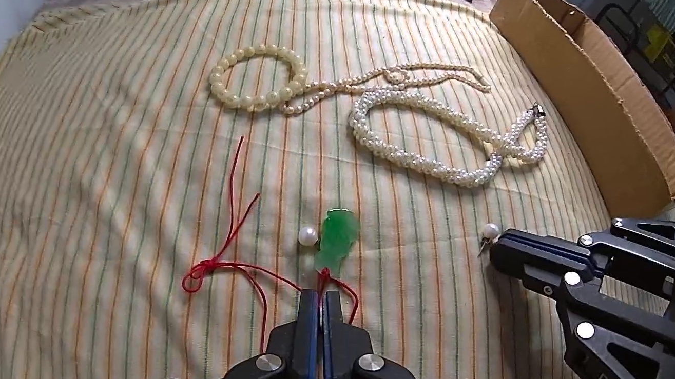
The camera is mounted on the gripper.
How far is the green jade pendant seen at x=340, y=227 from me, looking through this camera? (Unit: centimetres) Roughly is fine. roughly 14 centimetres
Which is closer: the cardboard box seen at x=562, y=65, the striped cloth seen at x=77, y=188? the striped cloth
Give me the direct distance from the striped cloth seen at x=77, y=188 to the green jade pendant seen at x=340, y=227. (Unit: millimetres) roughly 137 millimetres
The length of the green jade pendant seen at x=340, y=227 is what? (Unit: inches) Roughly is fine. roughly 1 inch
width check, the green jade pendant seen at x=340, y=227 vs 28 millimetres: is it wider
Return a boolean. false
